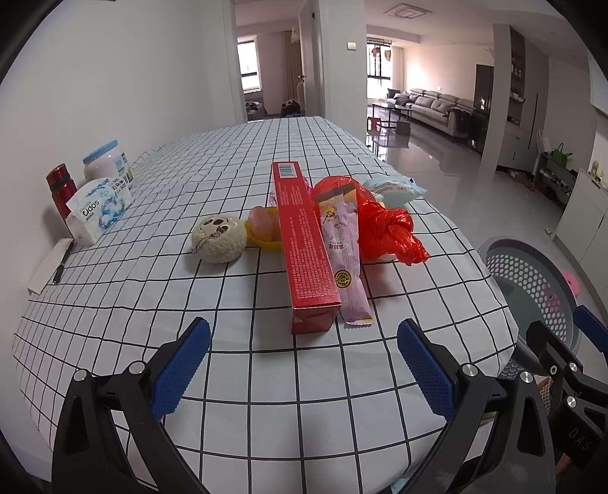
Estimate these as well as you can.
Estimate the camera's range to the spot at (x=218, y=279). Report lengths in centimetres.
25
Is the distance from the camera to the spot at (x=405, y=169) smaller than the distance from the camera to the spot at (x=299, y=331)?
Nope
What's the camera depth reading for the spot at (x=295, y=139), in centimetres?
65
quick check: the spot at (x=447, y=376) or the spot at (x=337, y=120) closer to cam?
spot at (x=447, y=376)
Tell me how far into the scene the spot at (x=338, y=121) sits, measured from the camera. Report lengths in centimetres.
200
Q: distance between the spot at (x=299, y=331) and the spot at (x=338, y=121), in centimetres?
230
